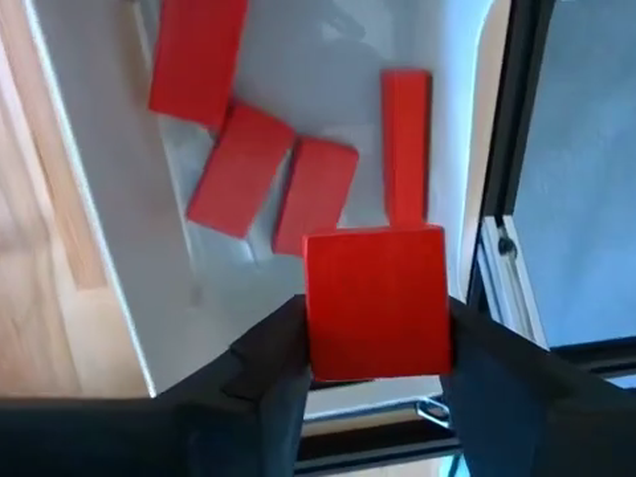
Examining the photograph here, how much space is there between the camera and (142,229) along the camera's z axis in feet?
0.572

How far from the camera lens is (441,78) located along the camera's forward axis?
0.181 meters

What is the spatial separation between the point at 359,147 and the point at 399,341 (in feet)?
0.489

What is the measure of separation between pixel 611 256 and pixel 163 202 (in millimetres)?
1436

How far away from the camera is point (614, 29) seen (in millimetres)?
986

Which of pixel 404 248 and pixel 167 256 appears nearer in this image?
pixel 404 248

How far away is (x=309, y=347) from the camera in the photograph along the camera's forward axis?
3.60 inches

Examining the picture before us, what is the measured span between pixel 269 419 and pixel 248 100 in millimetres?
170

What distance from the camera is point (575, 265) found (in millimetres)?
1259

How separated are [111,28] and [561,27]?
0.253 meters

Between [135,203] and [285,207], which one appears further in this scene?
[285,207]

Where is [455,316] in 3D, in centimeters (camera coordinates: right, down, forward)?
(2.9, 1.7, 9.0)

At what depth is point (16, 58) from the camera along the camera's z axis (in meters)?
0.190

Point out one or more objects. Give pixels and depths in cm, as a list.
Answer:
- white bin (100, 199): 13.9 cm
- red block (376, 298): 8.9 cm

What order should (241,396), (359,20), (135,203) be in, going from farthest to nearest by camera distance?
(359,20) > (135,203) > (241,396)

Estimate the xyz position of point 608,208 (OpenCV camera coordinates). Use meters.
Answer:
(0.838, -0.086, 1.187)

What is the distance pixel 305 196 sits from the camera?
213mm

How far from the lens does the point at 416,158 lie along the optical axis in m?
0.202
